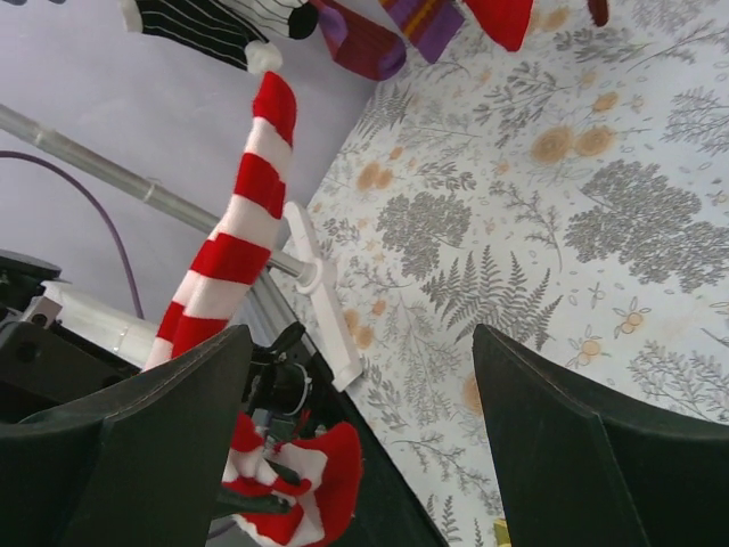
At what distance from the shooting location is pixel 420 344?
0.459 metres

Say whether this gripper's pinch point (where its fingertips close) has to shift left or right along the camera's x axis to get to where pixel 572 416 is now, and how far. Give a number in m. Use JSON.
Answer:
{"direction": "right", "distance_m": 0.038}

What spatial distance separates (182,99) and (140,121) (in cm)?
6.6

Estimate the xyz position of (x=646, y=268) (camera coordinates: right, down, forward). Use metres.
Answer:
(0.205, -0.007, 0.322)

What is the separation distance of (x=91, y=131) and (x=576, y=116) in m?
0.608

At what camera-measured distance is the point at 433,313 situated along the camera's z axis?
46.1 cm

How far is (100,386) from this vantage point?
0.178 m

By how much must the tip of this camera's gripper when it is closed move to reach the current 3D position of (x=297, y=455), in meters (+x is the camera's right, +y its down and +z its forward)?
(-0.027, 0.054, 0.036)

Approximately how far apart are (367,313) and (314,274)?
0.108 meters

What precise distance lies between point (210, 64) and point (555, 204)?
1.692 feet

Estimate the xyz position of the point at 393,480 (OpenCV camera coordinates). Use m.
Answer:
(0.028, 0.195, 0.430)

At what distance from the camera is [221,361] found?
0.120 metres

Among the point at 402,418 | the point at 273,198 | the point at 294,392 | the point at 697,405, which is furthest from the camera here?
the point at 294,392

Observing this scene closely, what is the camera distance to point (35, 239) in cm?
64.4

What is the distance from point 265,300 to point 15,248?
36.6 centimetres

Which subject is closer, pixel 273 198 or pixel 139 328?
pixel 273 198

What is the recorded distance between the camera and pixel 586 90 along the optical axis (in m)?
0.413

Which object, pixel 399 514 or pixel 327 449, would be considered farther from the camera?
pixel 399 514

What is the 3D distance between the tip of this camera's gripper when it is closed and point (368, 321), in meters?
0.386

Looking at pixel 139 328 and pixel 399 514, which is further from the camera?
pixel 139 328

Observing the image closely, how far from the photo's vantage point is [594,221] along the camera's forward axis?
1.194 feet

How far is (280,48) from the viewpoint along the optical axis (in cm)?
66.3

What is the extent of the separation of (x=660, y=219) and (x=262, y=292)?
1.956 ft

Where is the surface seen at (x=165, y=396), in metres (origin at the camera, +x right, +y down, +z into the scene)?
(-0.039, 0.023, 0.088)

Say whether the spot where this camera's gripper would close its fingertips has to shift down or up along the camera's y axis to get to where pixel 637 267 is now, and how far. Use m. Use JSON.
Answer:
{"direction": "up", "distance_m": 0.027}

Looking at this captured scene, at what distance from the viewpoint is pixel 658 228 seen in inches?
12.79

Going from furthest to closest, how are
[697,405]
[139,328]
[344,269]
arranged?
[344,269], [139,328], [697,405]
